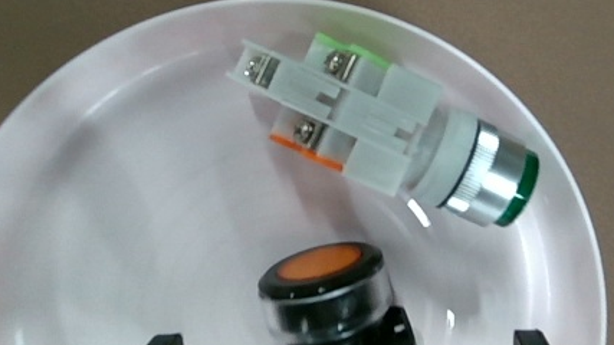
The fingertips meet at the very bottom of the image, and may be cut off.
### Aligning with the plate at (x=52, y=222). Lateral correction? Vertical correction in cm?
left by 8.5, up by 3.6

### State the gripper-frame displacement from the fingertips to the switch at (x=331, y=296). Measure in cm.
left by 0.3, up by 2.3, back by 2.3

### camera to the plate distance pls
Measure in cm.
15.9

